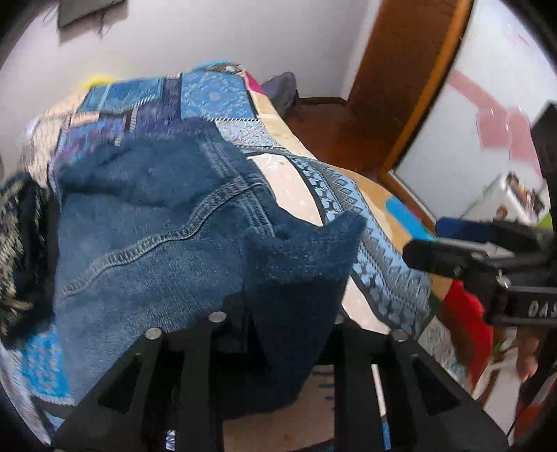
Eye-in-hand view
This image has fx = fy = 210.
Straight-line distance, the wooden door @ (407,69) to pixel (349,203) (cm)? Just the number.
180.1
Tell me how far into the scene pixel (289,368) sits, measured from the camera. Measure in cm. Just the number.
7.2
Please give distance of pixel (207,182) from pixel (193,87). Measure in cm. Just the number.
48.1
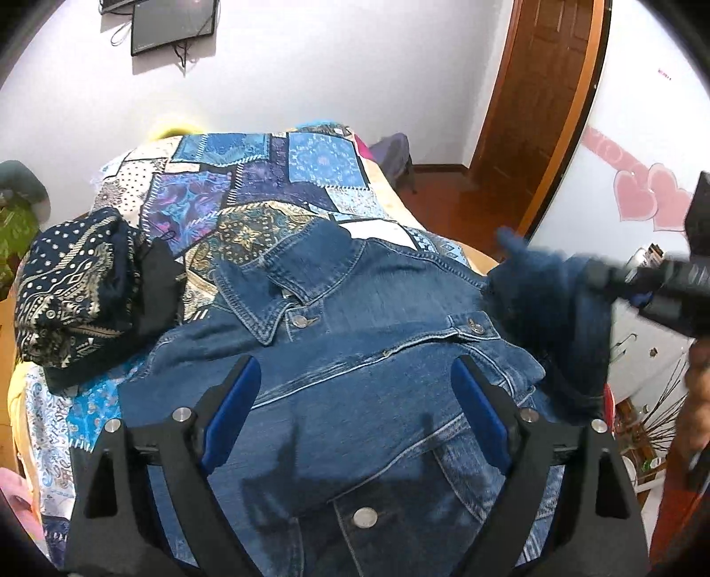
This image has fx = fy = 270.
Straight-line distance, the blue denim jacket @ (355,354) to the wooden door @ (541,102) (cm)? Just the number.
202.9
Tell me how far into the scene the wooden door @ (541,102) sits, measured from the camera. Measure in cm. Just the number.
118.7
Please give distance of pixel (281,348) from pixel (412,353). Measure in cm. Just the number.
12.8
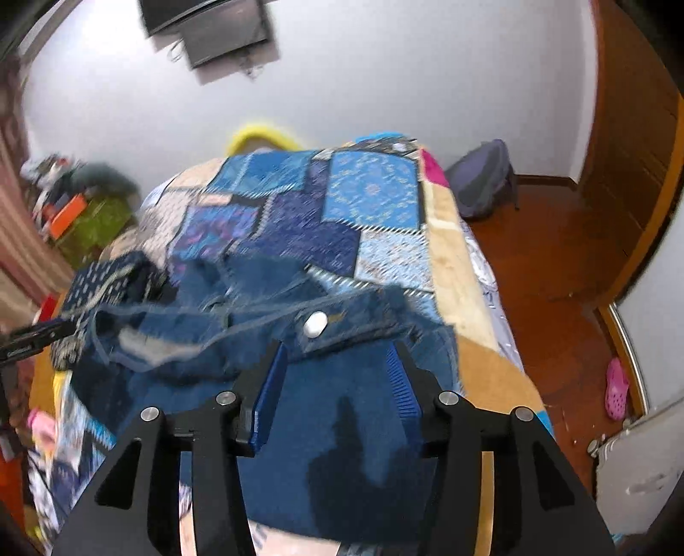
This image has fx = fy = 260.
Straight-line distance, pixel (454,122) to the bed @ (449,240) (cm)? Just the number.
105.1
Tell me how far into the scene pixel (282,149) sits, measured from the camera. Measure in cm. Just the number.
119.7
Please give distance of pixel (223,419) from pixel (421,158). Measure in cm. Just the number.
64.7
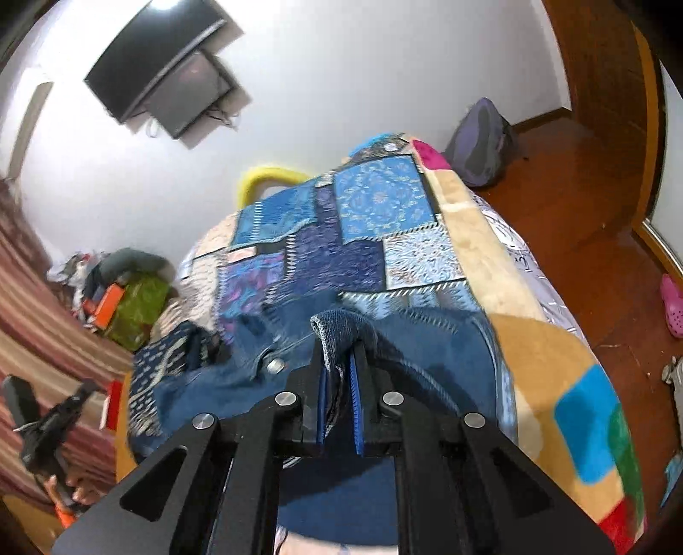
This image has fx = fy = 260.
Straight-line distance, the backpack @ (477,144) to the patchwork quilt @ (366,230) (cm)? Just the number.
91.1
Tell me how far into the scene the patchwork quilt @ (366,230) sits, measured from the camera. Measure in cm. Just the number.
52.7
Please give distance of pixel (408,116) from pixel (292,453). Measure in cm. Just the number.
144.1
